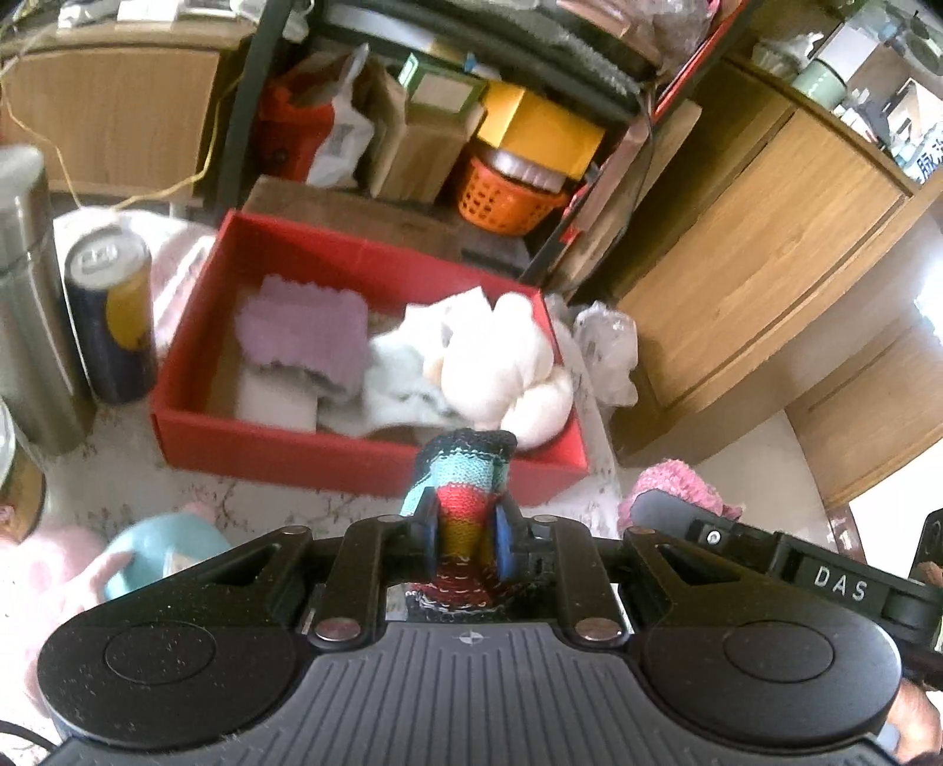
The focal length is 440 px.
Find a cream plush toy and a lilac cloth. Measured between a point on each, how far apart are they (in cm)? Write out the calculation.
Cream plush toy: pixel (499, 376), depth: about 28.6 cm
Lilac cloth: pixel (312, 328), depth: about 31.3 cm
Gap across the image: about 14.2 cm
Depth gap = 31.3 - 28.6 = 2.7 cm
Straight-line distance = sqrt(gap across the image^2 + depth gap^2) = sqrt(14.2^2 + 2.7^2) = 14.5 cm
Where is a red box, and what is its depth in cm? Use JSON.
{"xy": [253, 246], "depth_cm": 31.1}
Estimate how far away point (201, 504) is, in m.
0.234
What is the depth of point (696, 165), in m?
0.733
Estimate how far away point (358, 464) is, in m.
0.251
